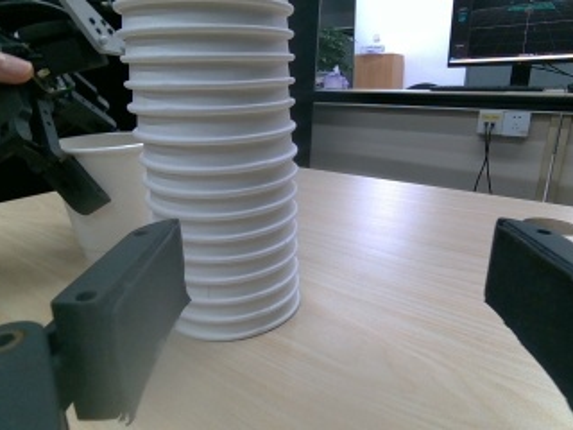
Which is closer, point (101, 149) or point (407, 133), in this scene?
point (101, 149)

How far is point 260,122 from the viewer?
0.188 meters

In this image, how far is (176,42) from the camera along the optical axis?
0.167m

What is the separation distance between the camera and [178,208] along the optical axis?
19.5 centimetres

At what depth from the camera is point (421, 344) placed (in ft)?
0.673

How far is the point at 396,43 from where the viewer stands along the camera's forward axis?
4.439m

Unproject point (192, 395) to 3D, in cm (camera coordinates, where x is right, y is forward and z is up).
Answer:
(-4.3, 17.9, -8.2)

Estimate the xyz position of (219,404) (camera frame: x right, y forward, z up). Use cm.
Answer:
(-3.0, 17.3, -8.4)

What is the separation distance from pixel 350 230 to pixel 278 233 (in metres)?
0.170

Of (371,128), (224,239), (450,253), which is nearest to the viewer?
(224,239)

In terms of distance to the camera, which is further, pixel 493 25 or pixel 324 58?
pixel 324 58

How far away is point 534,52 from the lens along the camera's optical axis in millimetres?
1399

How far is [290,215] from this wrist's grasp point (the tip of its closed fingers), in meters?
0.107

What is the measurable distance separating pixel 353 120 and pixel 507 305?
1746 mm

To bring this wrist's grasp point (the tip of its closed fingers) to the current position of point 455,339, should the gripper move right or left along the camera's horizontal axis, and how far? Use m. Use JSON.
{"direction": "right", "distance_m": 0.079}

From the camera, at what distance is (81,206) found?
27.5 centimetres

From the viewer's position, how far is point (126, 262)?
0.259 feet

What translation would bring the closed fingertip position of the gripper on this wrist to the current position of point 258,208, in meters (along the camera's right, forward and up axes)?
(-0.027, 0.087, 0.010)

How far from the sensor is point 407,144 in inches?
64.52

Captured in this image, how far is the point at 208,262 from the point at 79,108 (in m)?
0.204

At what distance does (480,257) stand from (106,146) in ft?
1.067

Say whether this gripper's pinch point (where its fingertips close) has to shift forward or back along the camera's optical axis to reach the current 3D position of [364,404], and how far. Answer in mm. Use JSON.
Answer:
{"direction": "forward", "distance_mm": 58}

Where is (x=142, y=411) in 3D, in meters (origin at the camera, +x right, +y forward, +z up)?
(-0.063, 0.171, -0.085)

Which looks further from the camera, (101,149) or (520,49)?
(520,49)

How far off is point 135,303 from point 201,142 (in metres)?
0.115

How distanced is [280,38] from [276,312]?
145 mm

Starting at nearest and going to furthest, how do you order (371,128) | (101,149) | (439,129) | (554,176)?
(101,149) < (554,176) < (439,129) < (371,128)
